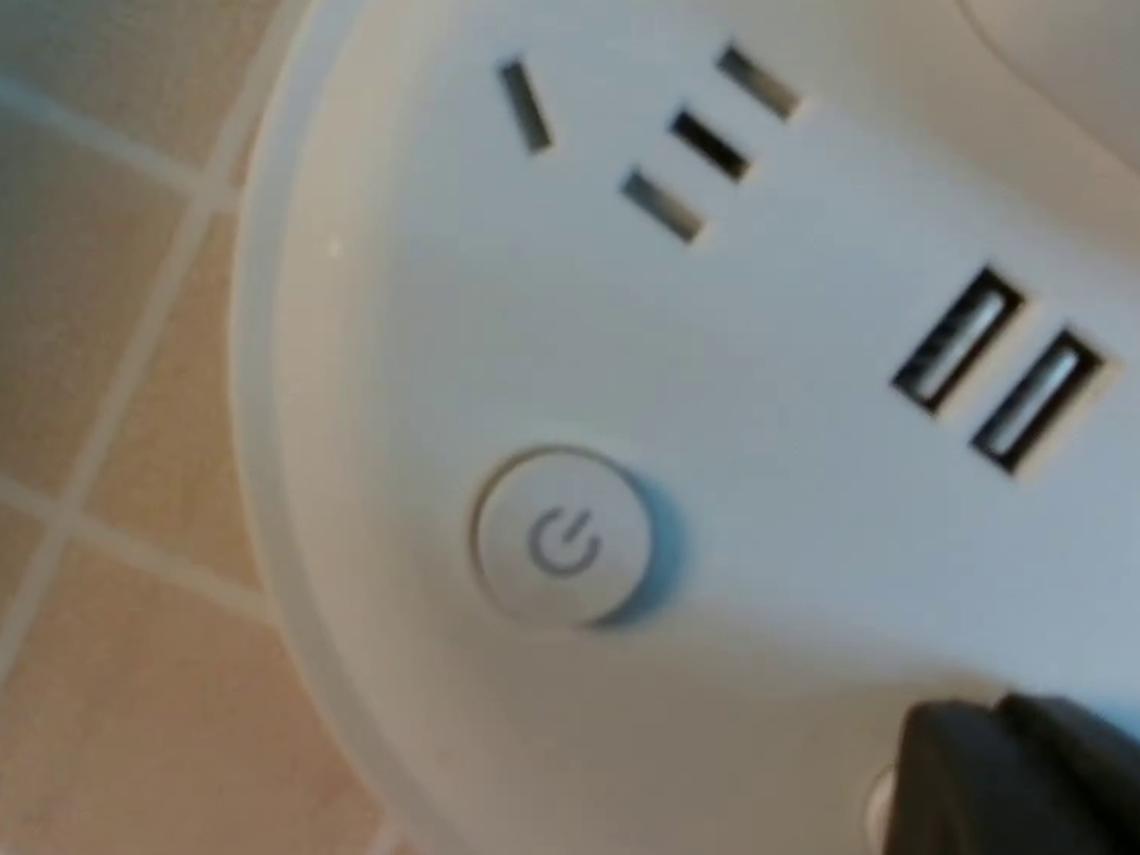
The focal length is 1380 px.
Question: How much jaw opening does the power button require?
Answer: 0.6 inches

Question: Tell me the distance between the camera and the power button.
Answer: 4.7 inches

